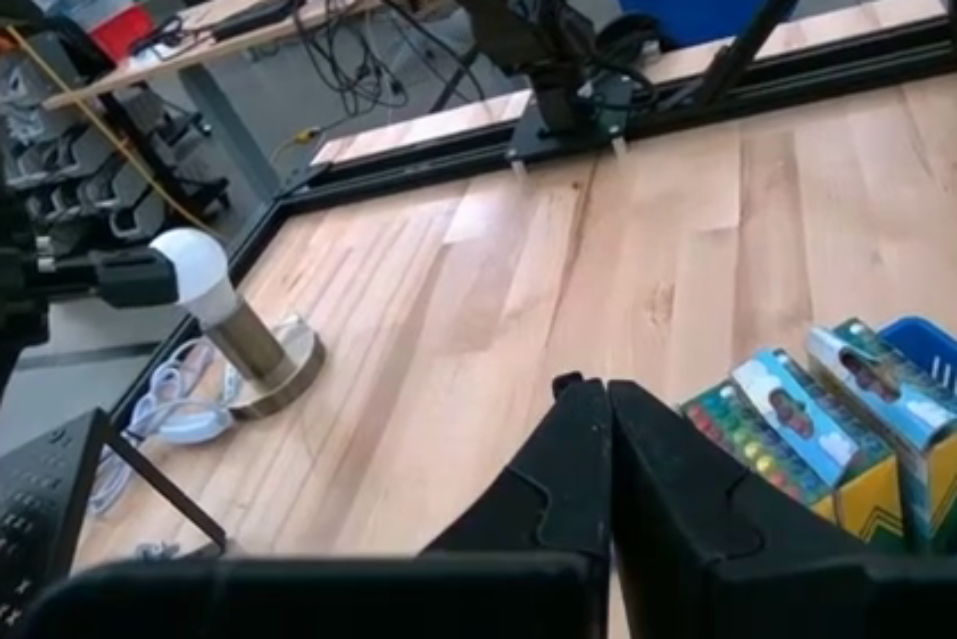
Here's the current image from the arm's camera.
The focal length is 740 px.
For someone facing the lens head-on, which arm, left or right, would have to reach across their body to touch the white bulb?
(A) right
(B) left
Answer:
B
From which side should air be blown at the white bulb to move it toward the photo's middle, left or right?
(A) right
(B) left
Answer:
B
